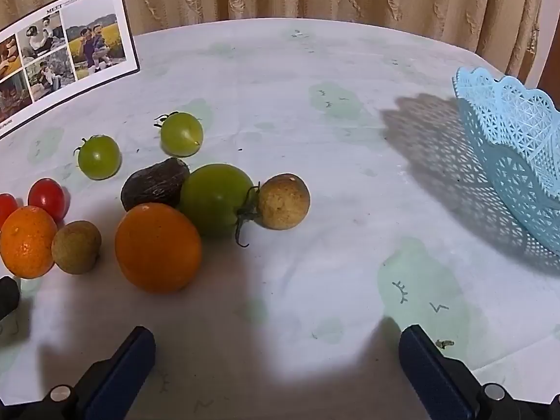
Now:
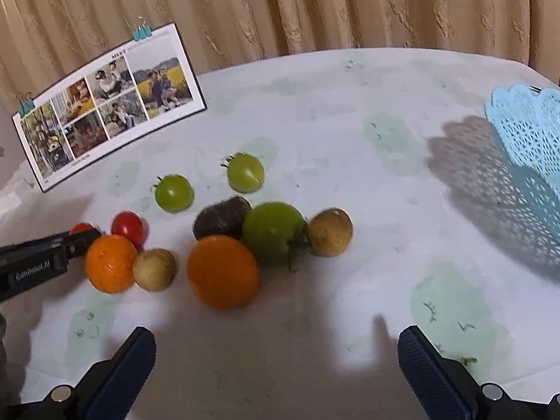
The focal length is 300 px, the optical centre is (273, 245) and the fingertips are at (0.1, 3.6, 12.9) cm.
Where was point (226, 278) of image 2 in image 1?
[166, 255]
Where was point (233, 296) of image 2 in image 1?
[174, 277]
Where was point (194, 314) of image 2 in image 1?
[126, 300]
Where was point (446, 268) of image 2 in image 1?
[412, 245]
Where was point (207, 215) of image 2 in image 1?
[138, 180]
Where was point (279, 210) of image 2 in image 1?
[226, 174]
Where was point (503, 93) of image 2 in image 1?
[467, 74]
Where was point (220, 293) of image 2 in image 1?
[158, 273]
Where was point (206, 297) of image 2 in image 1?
[140, 279]
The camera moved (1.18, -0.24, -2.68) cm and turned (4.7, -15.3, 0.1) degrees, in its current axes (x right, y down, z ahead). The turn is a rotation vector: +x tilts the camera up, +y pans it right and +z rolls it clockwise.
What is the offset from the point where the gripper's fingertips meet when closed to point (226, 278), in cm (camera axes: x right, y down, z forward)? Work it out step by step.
Match in image 1: (166, 255)
Lens distortion: too large to triangulate
Depth by eye ≈ 14.5 cm
Right of the camera = (x - centre x) * depth / focal length = (226 - 273) * 14.5 / 300 = -2.3 cm
Down from the camera = (y - centre y) * depth / focal length = (278 - 245) * 14.5 / 300 = 1.6 cm
From the fingertips = (right, down, depth) - fingertips = (-2.3, 1.6, 14.5) - (0.1, 3.6, 12.9) = (-2.4, -2.0, 1.6) cm
If I closed now, would that point be between the fingertips? no
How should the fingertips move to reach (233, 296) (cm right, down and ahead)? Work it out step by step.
Match in image 1: (174, 277)
Lens distortion: too large to triangulate
Depth by eye ≈ 14.6 cm
Right of the camera = (x - centre x) * depth / focal length = (233 - 273) * 14.6 / 300 = -1.9 cm
Down from the camera = (y - centre y) * depth / focal length = (296 - 245) * 14.6 / 300 = 2.5 cm
From the fingertips = (right, down, depth) - fingertips = (-1.9, 2.5, 14.6) - (0.1, 3.6, 12.9) = (-2.0, -1.1, 1.7) cm
If I closed now, would that point be between the fingertips? no
